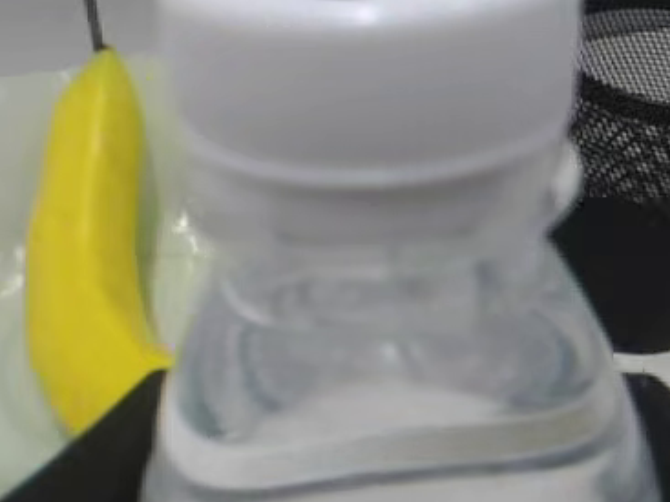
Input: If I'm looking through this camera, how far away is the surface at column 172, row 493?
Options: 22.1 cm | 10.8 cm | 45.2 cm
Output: 10.8 cm
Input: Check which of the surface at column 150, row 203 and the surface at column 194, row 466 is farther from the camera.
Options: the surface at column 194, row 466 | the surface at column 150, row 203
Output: the surface at column 150, row 203
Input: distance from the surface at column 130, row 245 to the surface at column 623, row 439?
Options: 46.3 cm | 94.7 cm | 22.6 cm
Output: 22.6 cm
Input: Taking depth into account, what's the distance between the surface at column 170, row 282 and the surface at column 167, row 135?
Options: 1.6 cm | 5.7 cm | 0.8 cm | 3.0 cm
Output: 5.7 cm
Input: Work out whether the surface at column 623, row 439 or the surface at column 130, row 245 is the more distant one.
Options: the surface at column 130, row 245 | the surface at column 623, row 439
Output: the surface at column 130, row 245
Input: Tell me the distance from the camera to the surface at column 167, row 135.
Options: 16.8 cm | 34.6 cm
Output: 34.6 cm
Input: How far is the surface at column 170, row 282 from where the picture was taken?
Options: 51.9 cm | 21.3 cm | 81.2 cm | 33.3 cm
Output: 33.3 cm
